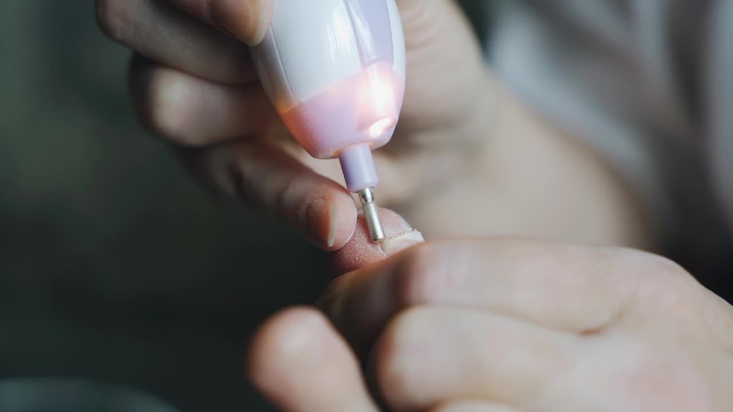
Can I get the width of the metal drill bit near (371, 216)?

0.003 meters

How far does the camera sit from the metal drill bit near (371, 216)?

0.213 meters

